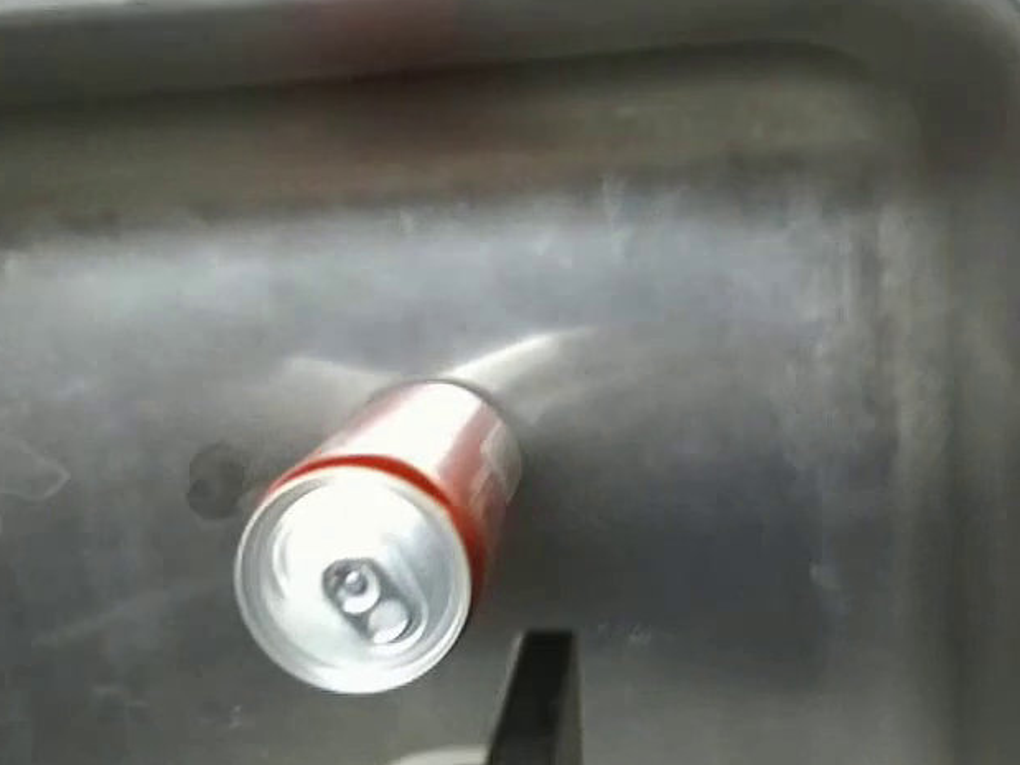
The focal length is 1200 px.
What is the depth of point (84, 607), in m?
0.389
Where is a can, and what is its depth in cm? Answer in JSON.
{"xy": [374, 526], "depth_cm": 27.2}
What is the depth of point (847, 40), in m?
0.297
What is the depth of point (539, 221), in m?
0.354
